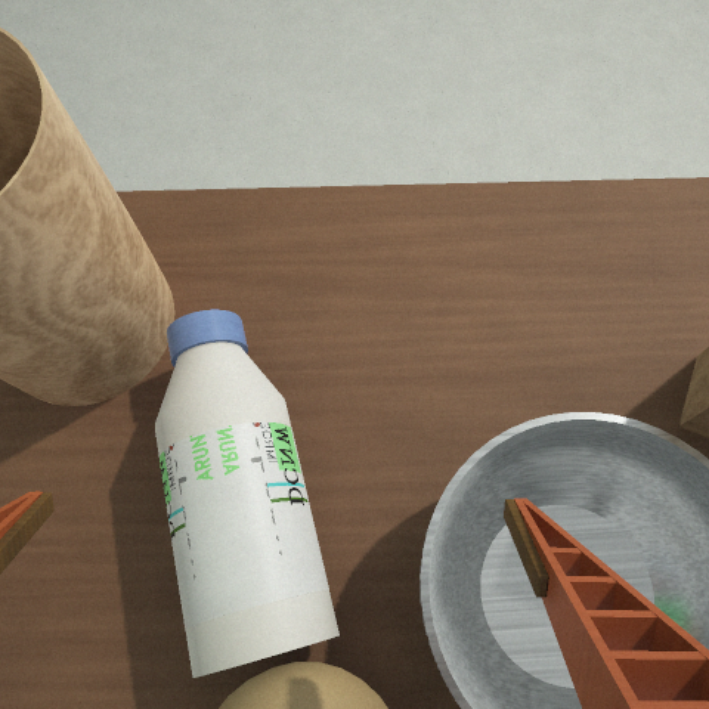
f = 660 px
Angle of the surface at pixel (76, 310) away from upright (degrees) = 1
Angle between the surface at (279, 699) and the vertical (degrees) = 40
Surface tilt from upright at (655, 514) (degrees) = 44
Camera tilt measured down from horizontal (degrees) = 68
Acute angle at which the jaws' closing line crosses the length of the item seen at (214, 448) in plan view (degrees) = 75
